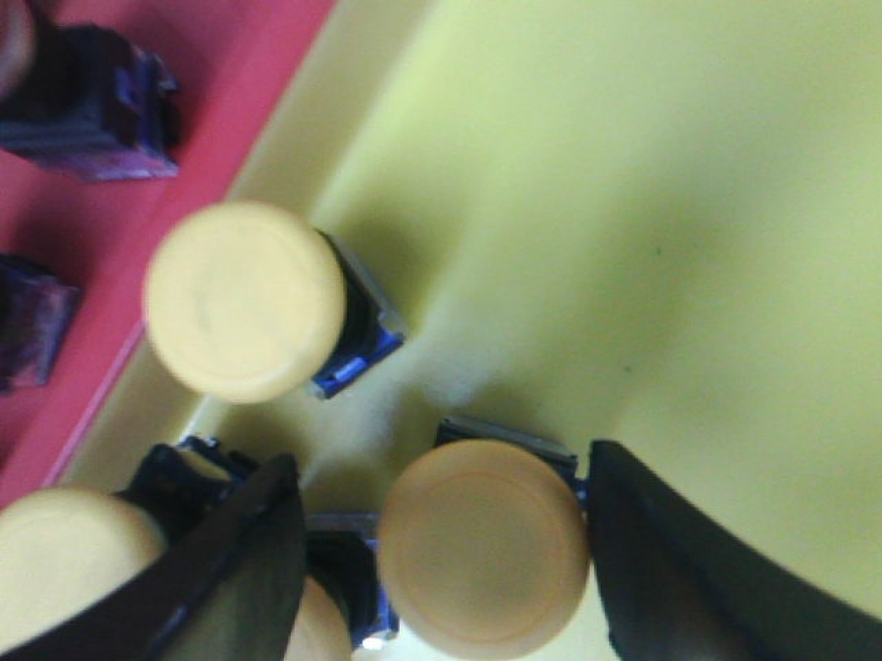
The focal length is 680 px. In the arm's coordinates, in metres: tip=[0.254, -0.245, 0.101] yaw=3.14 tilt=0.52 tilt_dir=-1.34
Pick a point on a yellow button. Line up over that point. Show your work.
Yellow button: at (245, 285)
Where the gripper would land: (454, 500)
Gap right in the image ≈ -0.038 m
Gap up in the image ≈ 0.039 m
Image right, in the arm's axes = (cos(yaw), sin(yaw)) = (cos(3.14), sin(3.14)) = (-1.000, 0.002)
Image up, in the arm's axes = (-sin(yaw), cos(yaw)) = (-0.002, -1.000)
Move = gap right × image right + gap up × image up = -0.038 × (-1.000, 0.002) + 0.039 × (-0.002, -1.000) = (0.038, -0.039) m
Goal = tip + move = (0.254, -0.245) + (0.038, -0.039) = (0.292, -0.284) m
Length of the move = √(0.038² + (-0.039)²) = 0.054 m
Lined up already (within 0.02 m)? 0.054 ≥ 0.02, so no
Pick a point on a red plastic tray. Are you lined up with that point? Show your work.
Red plastic tray: at (255, 51)
Where the gripper would land: (454, 500)
Gap right in the image ≈ -0.053 m
Gap up in the image ≈ 0.108 m
Image right, in the arm's axes = (cos(yaw), sin(yaw)) = (cos(3.14), sin(3.14)) = (-1.000, 0.002)
Image up, in the arm's axes = (-sin(yaw), cos(yaw)) = (-0.002, -1.000)
Move = gap right × image right + gap up × image up = -0.053 × (-1.000, 0.002) + 0.108 × (-0.002, -1.000) = (0.053, -0.108) m
Goal = tip + move = (0.254, -0.245) + (0.053, -0.108) = (0.307, -0.353) m
Length of the move = √(0.053² + (-0.108)²) = 0.120 m
Lined up (within 0.02 m)? 0.120 ≥ 0.02, so no
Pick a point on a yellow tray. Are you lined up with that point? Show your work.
Yellow tray: at (611, 205)
Where the gripper would land: (454, 500)
Gap right in the image ≈ 0.038 m
Gap up in the image ≈ 0.073 m
Image right, in the arm's axes = (cos(yaw), sin(yaw)) = (cos(3.14), sin(3.14)) = (-1.000, 0.002)
Image up, in the arm's axes = (-sin(yaw), cos(yaw)) = (-0.002, -1.000)
Move = gap right × image right + gap up × image up = 0.038 × (-1.000, 0.002) + 0.073 × (-0.002, -1.000) = (-0.038, -0.073) m
Goal = tip + move = (0.254, -0.245) + (-0.038, -0.073) = (0.216, -0.318) m
Length of the move = √((-0.038)² + (-0.073)²) = 0.082 m
Lined up (within 0.02 m)? 0.082 ≥ 0.02, so no
